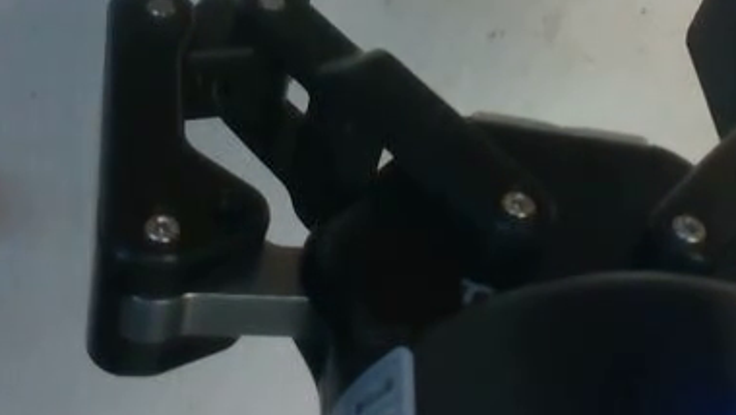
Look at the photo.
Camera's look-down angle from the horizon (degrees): 51°
